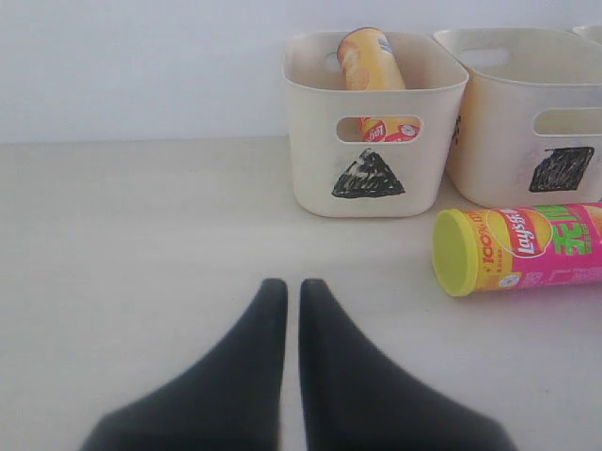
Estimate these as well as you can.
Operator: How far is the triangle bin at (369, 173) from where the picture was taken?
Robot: About 0.442 meters from the camera.
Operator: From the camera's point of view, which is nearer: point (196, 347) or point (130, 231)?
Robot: Point (196, 347).
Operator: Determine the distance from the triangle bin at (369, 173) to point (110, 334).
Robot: The distance is about 0.262 meters.
